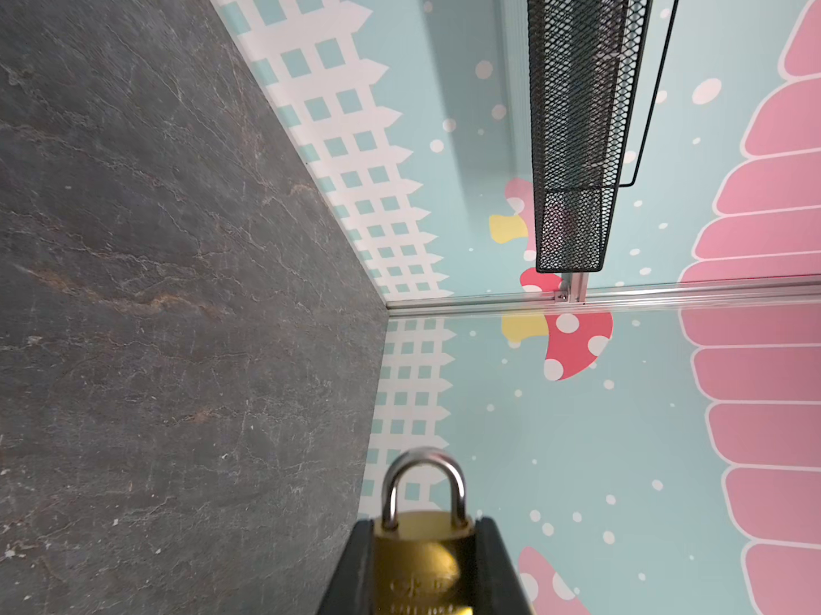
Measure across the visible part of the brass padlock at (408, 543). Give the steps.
Physical size ≈ 2.2 cm
Edges: (374, 543), (473, 543)
Size in pixels = 473 − 374 = 99 px
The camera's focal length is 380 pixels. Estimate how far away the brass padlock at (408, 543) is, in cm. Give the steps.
Distance = focal length × physical size ÷ size in pixels = 380 × 2.2 ÷ 99 = 8.4 cm
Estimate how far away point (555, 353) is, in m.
0.807
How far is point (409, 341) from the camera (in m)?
0.919
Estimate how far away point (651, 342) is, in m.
0.765
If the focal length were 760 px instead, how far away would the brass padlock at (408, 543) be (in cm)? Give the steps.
Distance = focal length × physical size ÷ size in pixels = 760 × 2.2 ÷ 99 = 16.9 cm
